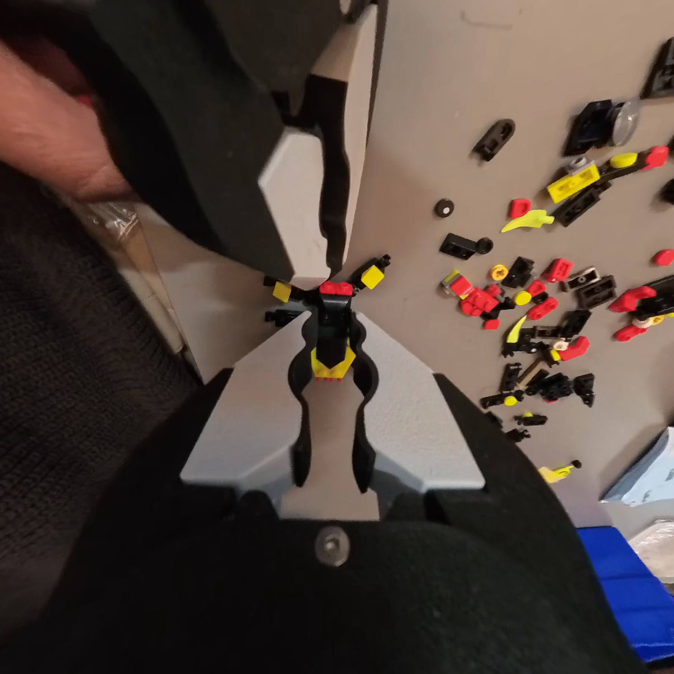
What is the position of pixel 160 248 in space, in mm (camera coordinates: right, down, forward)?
(-90, -45, 152)

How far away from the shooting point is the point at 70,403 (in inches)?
5.95

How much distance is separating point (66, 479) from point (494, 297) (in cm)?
24.0

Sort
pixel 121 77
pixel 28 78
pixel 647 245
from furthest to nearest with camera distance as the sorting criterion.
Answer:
1. pixel 647 245
2. pixel 28 78
3. pixel 121 77

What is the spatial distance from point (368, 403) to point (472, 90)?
12.5 cm

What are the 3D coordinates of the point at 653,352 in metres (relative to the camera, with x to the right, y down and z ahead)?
(0.206, 0.010, 0.198)

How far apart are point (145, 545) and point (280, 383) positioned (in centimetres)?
4.6

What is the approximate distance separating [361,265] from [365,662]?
0.144 meters

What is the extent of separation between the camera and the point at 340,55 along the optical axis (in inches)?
2.81

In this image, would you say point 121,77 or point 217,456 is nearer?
point 121,77

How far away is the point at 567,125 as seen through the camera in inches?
4.84

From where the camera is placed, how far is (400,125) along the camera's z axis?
4.81 inches

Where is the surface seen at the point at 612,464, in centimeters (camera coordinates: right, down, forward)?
(25.6, 11.9, 28.3)

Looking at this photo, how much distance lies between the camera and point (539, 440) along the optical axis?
25.8 cm

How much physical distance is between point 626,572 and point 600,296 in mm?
360

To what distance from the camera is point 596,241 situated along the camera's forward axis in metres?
0.153

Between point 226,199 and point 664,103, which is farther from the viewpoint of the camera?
point 664,103

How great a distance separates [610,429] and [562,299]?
15.6 cm

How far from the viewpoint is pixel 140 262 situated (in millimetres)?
174

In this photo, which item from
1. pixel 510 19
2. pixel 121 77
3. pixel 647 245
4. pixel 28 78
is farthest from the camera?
pixel 647 245

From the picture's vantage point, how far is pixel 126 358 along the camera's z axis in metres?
0.173

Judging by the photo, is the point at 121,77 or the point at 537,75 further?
the point at 537,75

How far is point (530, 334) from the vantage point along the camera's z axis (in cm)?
18.4
